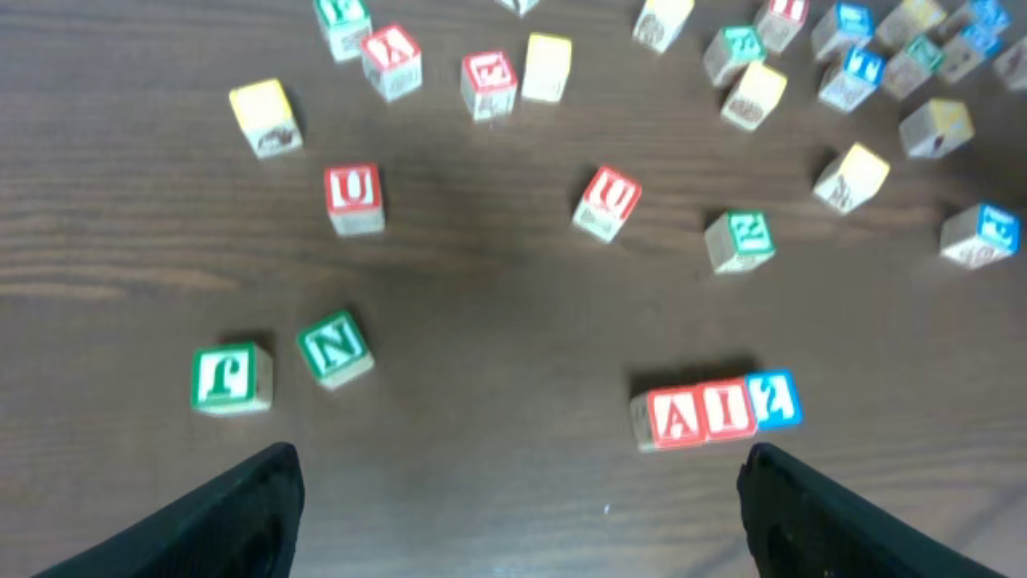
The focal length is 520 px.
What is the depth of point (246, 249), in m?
0.315
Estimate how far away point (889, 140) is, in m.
0.415
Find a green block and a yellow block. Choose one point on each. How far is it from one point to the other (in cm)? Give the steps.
Green block: at (332, 345), depth ≈ 27.3 cm
Yellow block: at (259, 98), depth ≈ 31.5 cm
Gap in the image plane ≈ 15.8 cm
Depth gap = 31.5 - 27.3 = 4.2 cm
Straight-line distance = √(gap in the image plane² + depth gap²) = √(15.8² + 4.2²) = 16.3 cm
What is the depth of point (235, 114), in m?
0.344
